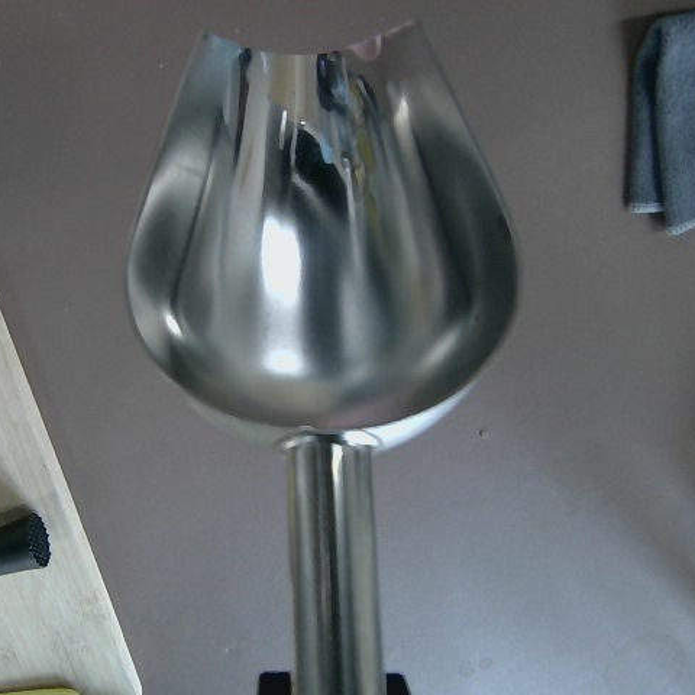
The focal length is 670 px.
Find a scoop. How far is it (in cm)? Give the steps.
Location: (322, 267)
Endpoints: (128, 287), (464, 391)
Size in pixels = √((464 − 128)² + (391 − 287)²) = 352 px
Physical size ≈ 7.1 cm
Depth = focal length × physical size ÷ size in pixels = 670 × 7.1 ÷ 352 = 13.5 cm
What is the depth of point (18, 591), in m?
0.41
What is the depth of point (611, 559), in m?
0.49
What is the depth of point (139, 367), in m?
0.40
